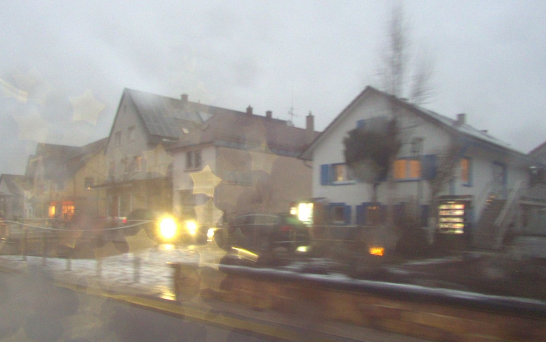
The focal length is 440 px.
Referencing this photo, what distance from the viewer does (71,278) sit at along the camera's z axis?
30.5 ft

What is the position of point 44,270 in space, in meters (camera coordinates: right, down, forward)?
(-5.83, 2.44, 10.57)

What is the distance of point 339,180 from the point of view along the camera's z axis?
25.4m

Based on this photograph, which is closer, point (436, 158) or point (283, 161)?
point (436, 158)

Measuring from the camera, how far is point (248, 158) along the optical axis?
107 feet

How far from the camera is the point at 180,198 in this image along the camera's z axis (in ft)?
110

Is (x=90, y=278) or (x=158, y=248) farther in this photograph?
(x=158, y=248)

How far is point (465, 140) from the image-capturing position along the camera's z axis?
20.3 meters

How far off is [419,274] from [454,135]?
1633cm

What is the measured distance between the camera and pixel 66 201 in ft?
174

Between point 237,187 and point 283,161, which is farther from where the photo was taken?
point 283,161

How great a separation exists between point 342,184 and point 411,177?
3.92 metres

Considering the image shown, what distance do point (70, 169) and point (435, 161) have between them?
51926 mm

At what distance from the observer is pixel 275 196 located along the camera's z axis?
34.3m

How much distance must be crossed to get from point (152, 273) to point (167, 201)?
2823 centimetres

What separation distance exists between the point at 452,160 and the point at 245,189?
15301 millimetres

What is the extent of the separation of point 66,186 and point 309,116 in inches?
1419

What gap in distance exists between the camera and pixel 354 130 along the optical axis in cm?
2135

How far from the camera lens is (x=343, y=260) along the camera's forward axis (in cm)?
753

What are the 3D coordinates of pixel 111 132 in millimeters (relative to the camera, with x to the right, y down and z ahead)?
(-16147, -3802, 42832)

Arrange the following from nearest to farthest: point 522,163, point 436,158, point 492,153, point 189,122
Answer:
point 436,158
point 492,153
point 522,163
point 189,122

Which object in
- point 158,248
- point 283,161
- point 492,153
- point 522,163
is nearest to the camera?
point 158,248

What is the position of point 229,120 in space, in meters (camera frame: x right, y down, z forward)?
(-3.46, -3.91, 35.00)
